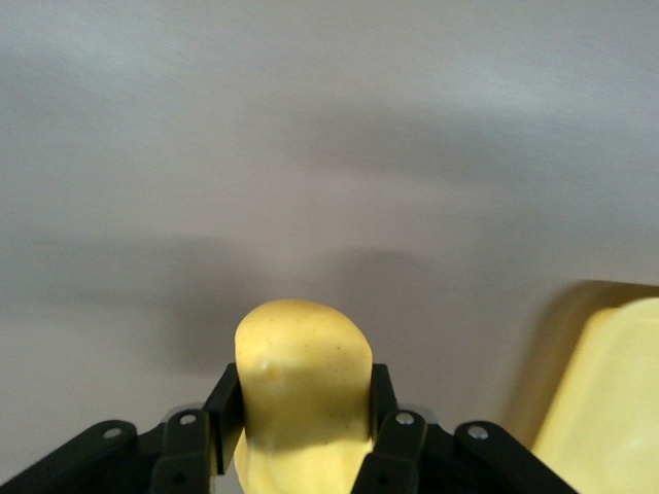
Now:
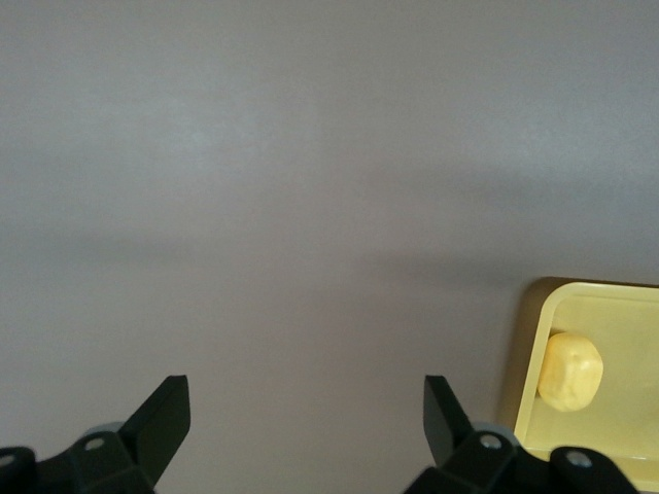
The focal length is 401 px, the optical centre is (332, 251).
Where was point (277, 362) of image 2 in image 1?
[89, 414]
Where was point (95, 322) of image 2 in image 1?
out of view
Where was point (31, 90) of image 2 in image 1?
out of view
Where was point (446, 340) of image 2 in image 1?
[404, 376]
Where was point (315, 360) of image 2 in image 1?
[163, 410]
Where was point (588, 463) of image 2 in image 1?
on the gripper
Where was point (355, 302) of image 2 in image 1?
[235, 309]
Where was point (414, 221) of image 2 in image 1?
[356, 151]
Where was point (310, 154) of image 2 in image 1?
out of view
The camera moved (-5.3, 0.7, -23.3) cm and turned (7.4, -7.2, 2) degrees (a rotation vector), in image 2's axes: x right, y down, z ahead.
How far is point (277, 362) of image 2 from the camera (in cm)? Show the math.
Same point in image 1: (89, 414)
Lens distortion: small
With the camera's turn undone = (89, 414) rotated by (-7.4, 7.2, -2) degrees = (147, 472)
Parallax in x = 147 - 277 = -130 px
Pixels from centre = 147 - 332 = -185 px
Depth = (focal length * move right - pixels from centre * move ahead) / parallax = (401 * (-5.3) - (-185) * (-23.3)) / (-130) = (-2125.3 - 4310.5) / (-130) = -6435.8 / (-130) = 49.5 cm
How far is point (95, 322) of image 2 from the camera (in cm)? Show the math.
Same point in image 1: out of view, so can't triangulate
Depth ~ 49.2 cm
